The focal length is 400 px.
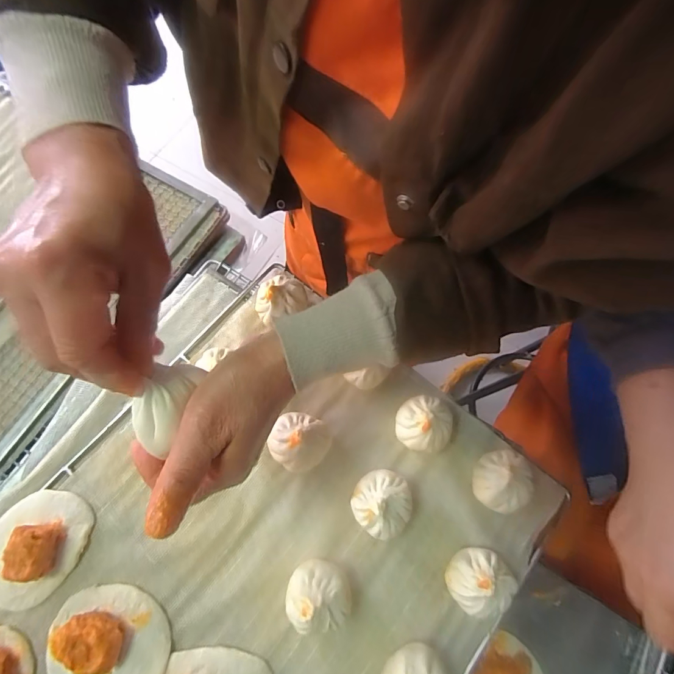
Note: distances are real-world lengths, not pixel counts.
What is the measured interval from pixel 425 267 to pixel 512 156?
87 mm

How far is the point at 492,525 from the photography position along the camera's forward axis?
0.37 meters

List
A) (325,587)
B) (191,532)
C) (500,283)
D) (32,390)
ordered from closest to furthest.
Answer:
1. (500,283)
2. (325,587)
3. (191,532)
4. (32,390)

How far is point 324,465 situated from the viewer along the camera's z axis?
0.38 meters

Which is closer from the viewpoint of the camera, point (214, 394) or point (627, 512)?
point (214, 394)

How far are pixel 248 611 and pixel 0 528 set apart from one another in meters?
0.23

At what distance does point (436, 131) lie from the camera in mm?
167

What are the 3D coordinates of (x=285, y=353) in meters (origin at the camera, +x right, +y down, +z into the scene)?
(-0.029, 0.010, 0.225)

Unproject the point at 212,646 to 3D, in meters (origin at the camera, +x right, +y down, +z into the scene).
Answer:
(-0.105, 0.259, 0.332)

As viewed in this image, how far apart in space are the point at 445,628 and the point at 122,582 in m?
0.28

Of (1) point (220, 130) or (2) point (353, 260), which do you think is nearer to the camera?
(1) point (220, 130)

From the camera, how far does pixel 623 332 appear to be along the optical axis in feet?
1.00

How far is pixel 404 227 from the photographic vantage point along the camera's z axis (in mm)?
234

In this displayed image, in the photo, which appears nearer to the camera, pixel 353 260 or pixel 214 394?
pixel 214 394

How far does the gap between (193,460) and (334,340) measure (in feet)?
0.32

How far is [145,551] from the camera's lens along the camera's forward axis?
0.35 meters

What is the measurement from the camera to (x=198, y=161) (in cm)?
48.9

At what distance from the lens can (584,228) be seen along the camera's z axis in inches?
6.47

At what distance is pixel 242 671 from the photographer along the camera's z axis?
0.32 meters

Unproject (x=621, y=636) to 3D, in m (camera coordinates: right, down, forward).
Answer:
(0.286, 0.301, 0.398)

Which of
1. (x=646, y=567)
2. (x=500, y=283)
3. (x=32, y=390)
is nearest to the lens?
(x=500, y=283)

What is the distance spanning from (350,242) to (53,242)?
0.965 feet

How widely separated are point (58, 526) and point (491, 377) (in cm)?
93.6
